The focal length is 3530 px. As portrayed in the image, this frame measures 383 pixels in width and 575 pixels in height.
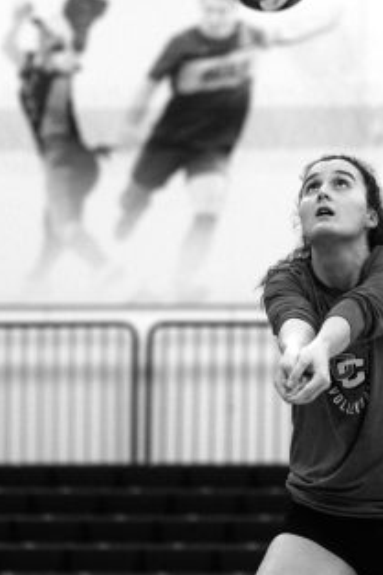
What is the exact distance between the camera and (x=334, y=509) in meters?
8.50

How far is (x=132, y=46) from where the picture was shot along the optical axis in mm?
23784

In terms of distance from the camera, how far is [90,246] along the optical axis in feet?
77.7

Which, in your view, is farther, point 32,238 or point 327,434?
point 32,238

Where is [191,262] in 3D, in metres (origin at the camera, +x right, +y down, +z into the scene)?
(0.00, -0.17, 23.64)

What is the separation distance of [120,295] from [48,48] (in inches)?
68.5

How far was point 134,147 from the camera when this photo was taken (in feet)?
77.6

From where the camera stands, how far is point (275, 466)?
21.7 m

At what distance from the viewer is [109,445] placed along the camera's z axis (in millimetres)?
23638

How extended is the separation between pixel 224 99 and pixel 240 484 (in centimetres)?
309

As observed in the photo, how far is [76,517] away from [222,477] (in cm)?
177

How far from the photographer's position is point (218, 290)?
23.6m

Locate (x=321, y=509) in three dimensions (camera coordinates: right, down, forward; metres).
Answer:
(0.31, 0.54, 8.53)

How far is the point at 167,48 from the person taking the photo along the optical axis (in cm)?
2373

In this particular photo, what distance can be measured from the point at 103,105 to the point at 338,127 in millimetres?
1596

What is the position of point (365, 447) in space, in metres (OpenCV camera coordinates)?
(0.42, 0.39, 8.52)

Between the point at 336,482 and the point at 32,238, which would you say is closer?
the point at 336,482

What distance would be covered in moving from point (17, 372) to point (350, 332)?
15629 millimetres

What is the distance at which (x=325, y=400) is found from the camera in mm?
8620

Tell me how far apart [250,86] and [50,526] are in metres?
4.61
